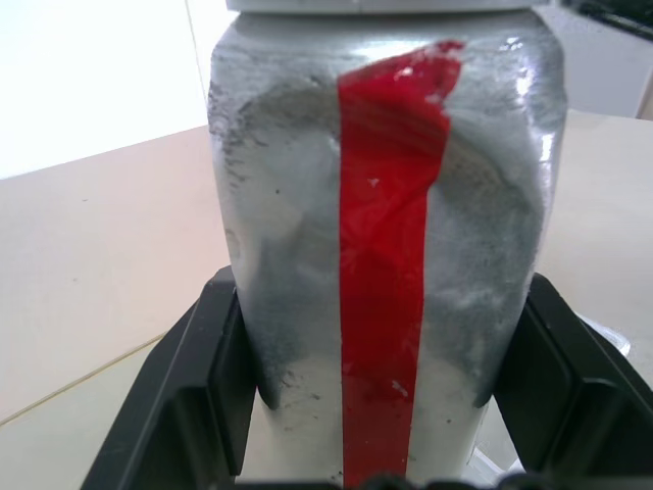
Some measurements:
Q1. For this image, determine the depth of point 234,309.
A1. 71 mm

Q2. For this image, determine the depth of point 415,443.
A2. 76 mm

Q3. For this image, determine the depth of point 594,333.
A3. 65 mm

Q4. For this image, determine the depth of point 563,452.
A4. 65 mm

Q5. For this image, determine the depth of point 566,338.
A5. 64 mm

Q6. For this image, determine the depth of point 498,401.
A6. 77 mm

